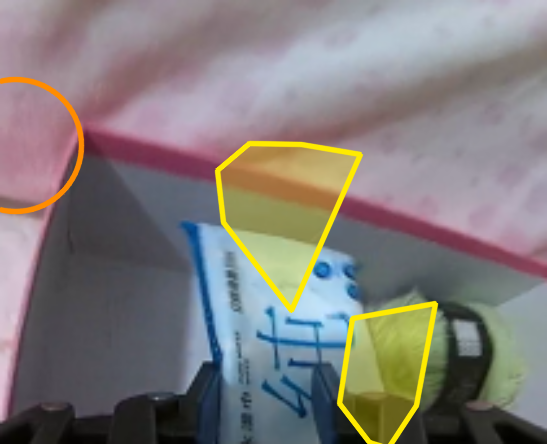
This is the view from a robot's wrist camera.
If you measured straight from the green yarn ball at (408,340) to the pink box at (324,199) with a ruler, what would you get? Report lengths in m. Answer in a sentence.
The vector from the green yarn ball at (408,340) to the pink box at (324,199) has a length of 0.086 m.

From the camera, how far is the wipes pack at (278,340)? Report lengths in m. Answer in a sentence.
From where the picture was taken, the wipes pack at (278,340) is about 0.161 m away.

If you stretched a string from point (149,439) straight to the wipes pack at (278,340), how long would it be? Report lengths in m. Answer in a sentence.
Point (149,439) and the wipes pack at (278,340) sit about 0.083 m from each other.

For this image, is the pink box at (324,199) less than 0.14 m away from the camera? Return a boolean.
False

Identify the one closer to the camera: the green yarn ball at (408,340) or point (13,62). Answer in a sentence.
Comparing how far the green yarn ball at (408,340) and point (13,62) are from the camera, the nearer is point (13,62).

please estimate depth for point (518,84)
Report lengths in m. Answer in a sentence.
In this image, the depth of point (518,84) is roughly 0.210 m.

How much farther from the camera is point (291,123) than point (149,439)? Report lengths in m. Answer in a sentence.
Point (291,123) is more remote from the camera than point (149,439) by 0.126 m.

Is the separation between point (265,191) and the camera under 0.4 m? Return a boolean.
True

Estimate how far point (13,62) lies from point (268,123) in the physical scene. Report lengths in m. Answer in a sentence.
The vector from point (268,123) to point (13,62) has a length of 0.109 m.

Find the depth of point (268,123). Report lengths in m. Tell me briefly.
The camera sees point (268,123) at a depth of 0.206 m.

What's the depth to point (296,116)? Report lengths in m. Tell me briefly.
The depth of point (296,116) is 0.206 m.

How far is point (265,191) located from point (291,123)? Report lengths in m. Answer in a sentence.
Point (291,123) lies at a distance from point (265,191) of about 0.033 m.

